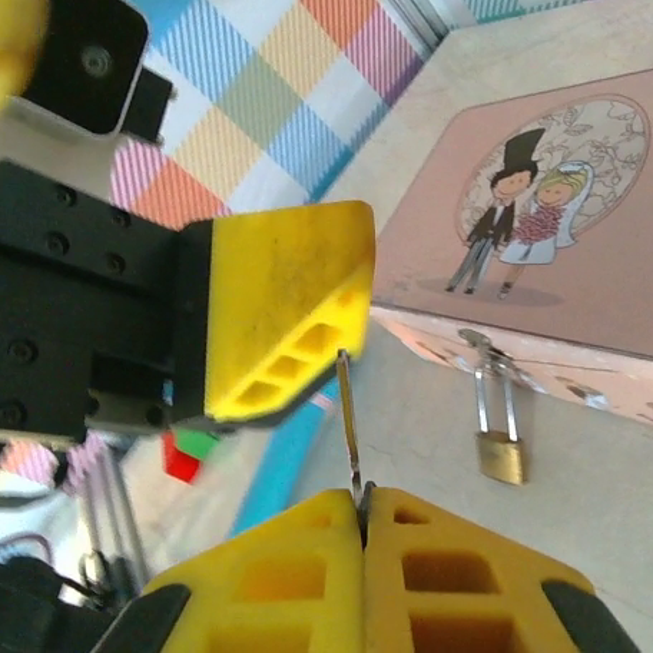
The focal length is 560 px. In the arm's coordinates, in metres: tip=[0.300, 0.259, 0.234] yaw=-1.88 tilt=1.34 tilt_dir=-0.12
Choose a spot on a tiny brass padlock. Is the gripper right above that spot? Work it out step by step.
Tiny brass padlock: at (503, 454)
Going straight down, the gripper lands: below the picture
Offset right in the picture ≈ -0.055 m
Offset up in the picture ≈ 0.132 m
Picture right, in the arm's axes = (cos(yaw), sin(yaw)) = (cos(-1.88), sin(-1.88)) = (-0.304, -0.953)
Picture up, in the arm's axes = (-sin(yaw), cos(yaw)) = (0.953, -0.304)
Move = offset right · picture right + offset up · picture up = -0.055 · (-0.304, -0.953) + 0.132 · (0.953, -0.304) = (0.143, 0.012) m
New position = tip + move = (0.300, 0.259) + (0.143, 0.012) = (0.443, 0.271) m
Length of the move = √(0.143² + 0.012²) = 0.144 m
Lined up (within 0.02 m)? 0.144 ≥ 0.02, so no
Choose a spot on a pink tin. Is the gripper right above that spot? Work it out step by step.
Pink tin: at (619, 209)
Going straight down, the gripper lands: below the picture
Offset right in the picture ≈ 0.059 m
Offset up in the picture ≈ 0.189 m
Picture right, in the arm's axes = (cos(yaw), sin(yaw)) = (cos(-1.88), sin(-1.88)) = (-0.304, -0.953)
Picture up, in the arm's axes = (-sin(yaw), cos(yaw)) = (0.953, -0.304)
Move = offset right · picture right + offset up · picture up = 0.059 · (-0.304, -0.953) + 0.189 · (0.953, -0.304) = (0.162, -0.114) m
New position = tip + move = (0.300, 0.259) + (0.162, -0.114) = (0.462, 0.145) m
Length of the move = √(0.162² + (-0.114)²) = 0.198 m
Lined up (within 0.02 m)? 0.198 ≥ 0.02, so no
